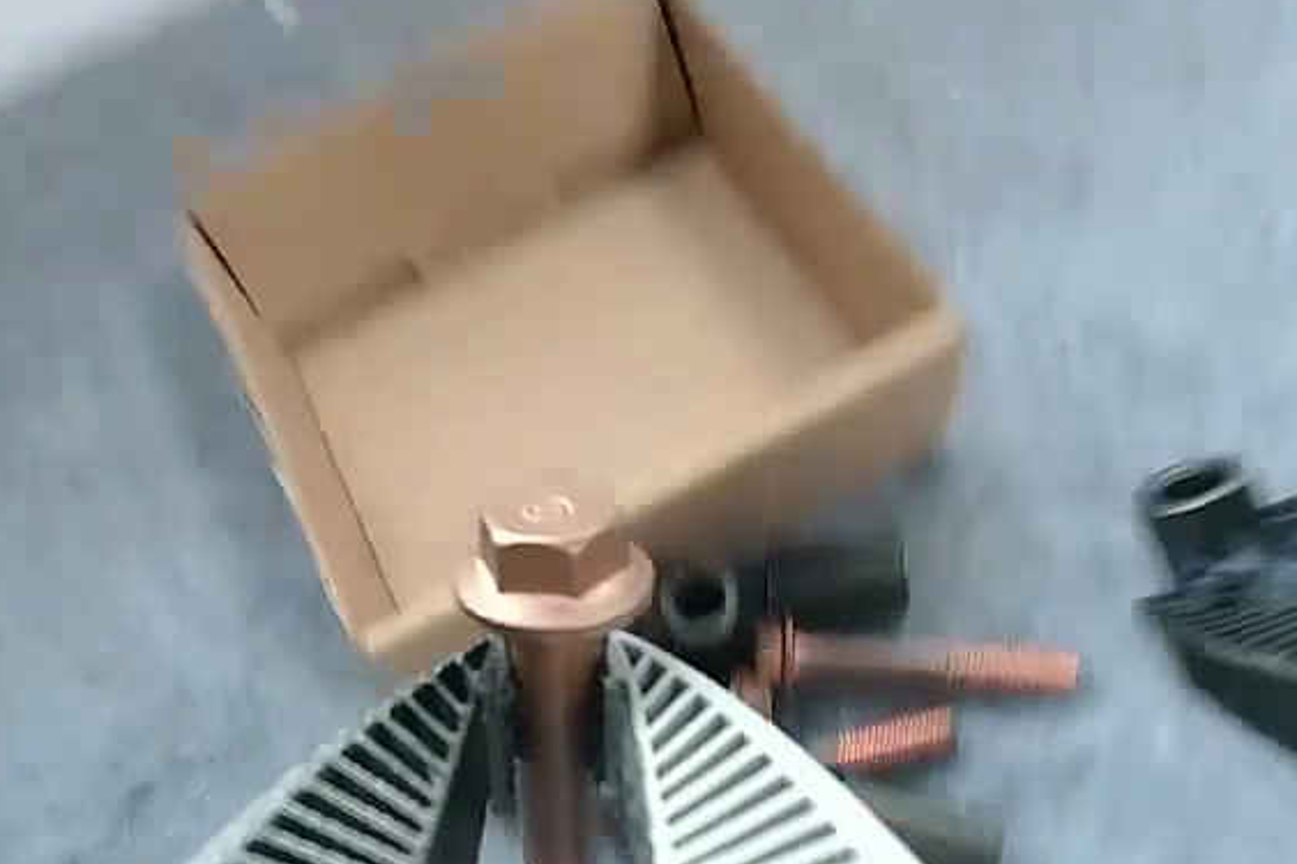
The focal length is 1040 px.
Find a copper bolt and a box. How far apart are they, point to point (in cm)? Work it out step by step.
Copper bolt: pixel (560, 839), depth ≈ 13.0 cm
Box: pixel (302, 448), depth ≈ 28.2 cm
Offset in the image plane ≈ 9.2 cm
Depth offset = 28.2 - 13.0 = 15.2 cm
Distance = sqrt(offset in the image plane^2 + depth offset^2) = sqrt(9.2^2 + 15.2^2) = 17.8 cm
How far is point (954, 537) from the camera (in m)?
0.265
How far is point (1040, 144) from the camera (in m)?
0.310
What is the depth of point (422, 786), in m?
0.103
